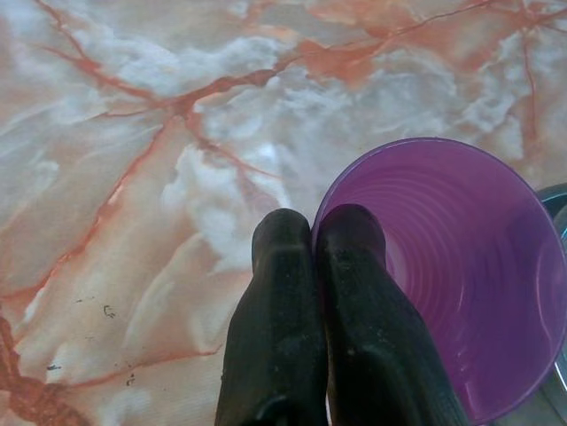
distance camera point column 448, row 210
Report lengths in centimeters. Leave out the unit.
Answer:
13.1
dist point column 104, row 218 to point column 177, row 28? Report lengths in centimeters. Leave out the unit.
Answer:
16.6
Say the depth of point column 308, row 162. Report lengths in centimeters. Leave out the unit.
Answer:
22.7
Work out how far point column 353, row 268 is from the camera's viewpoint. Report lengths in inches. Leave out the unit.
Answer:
2.7
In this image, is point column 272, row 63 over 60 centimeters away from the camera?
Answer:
No.
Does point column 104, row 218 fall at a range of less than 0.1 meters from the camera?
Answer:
No.
